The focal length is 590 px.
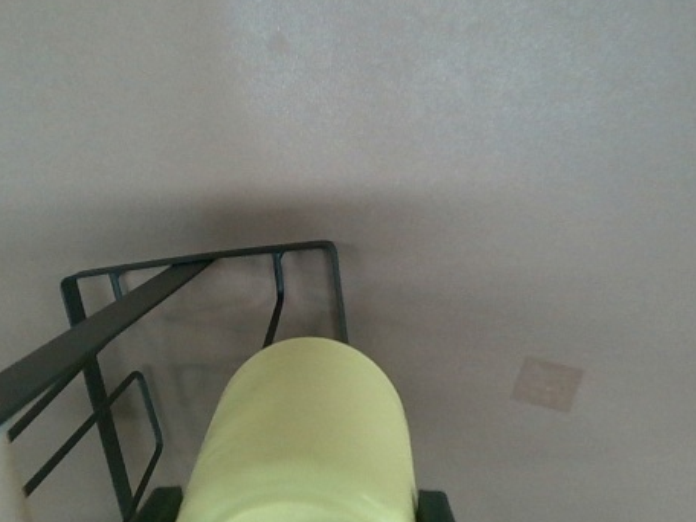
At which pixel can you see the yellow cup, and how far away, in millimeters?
(295, 507), 117 millimeters

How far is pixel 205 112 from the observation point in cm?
26.9

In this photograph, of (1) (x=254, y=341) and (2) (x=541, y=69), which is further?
(1) (x=254, y=341)

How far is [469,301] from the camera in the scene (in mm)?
280

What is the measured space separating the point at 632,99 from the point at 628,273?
0.08m

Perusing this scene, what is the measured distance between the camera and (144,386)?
294 mm

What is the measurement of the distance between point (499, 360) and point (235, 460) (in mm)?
186

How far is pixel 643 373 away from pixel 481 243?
10.3cm

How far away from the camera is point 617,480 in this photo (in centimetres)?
29.4

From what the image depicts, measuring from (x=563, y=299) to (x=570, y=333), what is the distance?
0.68 inches

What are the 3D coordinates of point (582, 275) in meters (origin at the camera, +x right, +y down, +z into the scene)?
(0.109, 0.007, 0.275)

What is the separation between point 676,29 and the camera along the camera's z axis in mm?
254

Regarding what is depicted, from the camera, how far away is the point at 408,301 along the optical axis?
0.924 feet

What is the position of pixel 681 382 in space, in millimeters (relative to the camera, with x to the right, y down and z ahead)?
(162, 59, 283)

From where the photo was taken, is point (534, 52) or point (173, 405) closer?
point (534, 52)

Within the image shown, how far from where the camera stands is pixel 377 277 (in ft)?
0.92

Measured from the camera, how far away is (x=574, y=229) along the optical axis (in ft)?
0.89

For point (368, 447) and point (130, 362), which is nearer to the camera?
point (368, 447)
